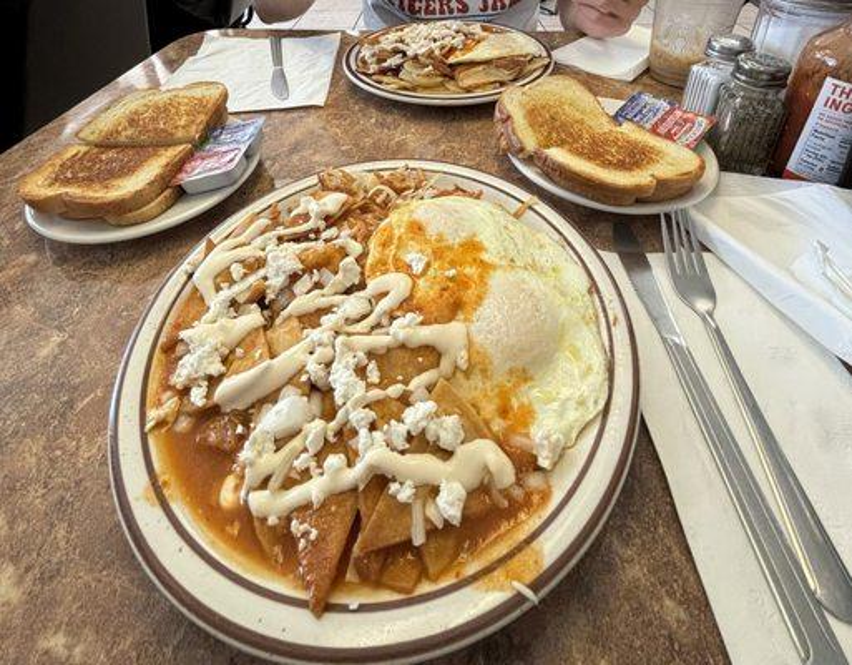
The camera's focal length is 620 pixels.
the toast slice @ (x=592, y=145) ↔ the fried egg @ (x=502, y=316) distance = 228 millimetres
farther of the fried egg and the toast slice @ (x=592, y=145) = the toast slice
the white ceramic plate @ (x=137, y=230) distance from viewpoint = 452 millimetres
spatial distance the white ceramic plate @ (x=137, y=230) to the point at (x=281, y=135) = 175 millimetres
the point at (x=95, y=541) camera distance = 312 millimetres
the point at (x=281, y=135) depth value = 567 millimetres
